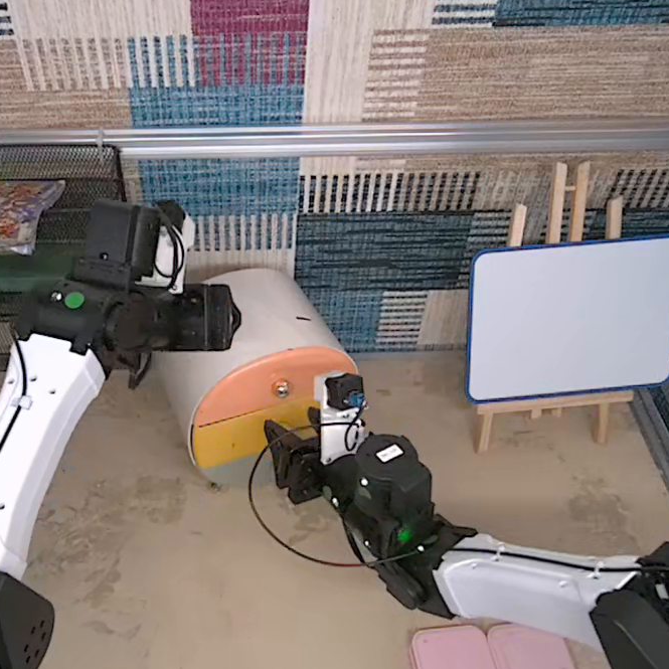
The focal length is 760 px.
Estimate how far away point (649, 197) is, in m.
1.057
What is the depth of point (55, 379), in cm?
57.1
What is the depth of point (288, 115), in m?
0.954
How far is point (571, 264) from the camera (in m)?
1.005
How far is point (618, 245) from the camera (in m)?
1.016
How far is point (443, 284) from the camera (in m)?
1.171
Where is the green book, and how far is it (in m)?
(75, 270), 0.649 m
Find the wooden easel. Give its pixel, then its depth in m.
(579, 173), 0.971 m
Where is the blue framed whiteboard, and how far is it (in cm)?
(597, 313), 102.4 cm
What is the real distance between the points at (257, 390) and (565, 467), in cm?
49.5
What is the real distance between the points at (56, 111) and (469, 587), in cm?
73.4
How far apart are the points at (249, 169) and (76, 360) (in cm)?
55.0
